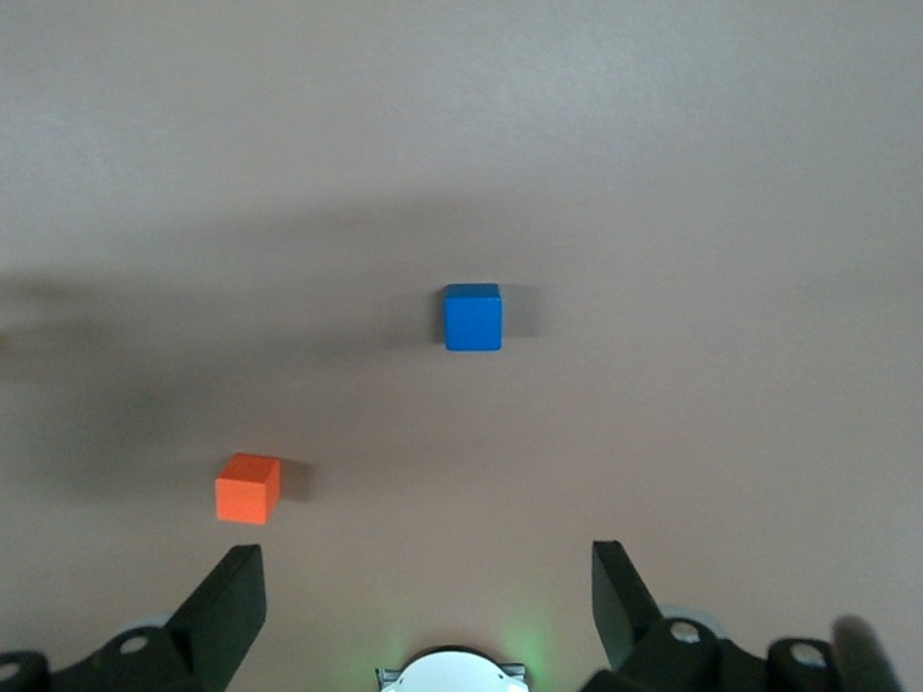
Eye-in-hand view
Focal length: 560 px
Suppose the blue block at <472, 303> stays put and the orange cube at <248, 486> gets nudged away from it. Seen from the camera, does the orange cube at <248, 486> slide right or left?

left

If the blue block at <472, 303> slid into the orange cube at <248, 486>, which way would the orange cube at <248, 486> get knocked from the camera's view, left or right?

left

